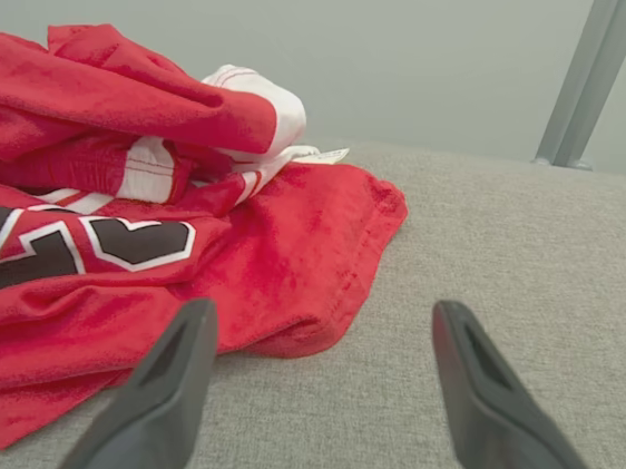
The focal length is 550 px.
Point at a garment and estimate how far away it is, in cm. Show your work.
Position in the image: (80, 114)
Edges: (70, 186), (86, 26)
Apparent size = sqrt((86 - 70)^2 + (186 - 26)^2) = 161 px
Actual size: about 6.6 cm
Distance from the camera = focal length * actual size / apparent size = 550 * 6.6 / 161 = 22.5 cm
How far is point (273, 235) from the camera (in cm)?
25.0
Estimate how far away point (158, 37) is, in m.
0.65
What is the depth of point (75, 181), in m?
0.23
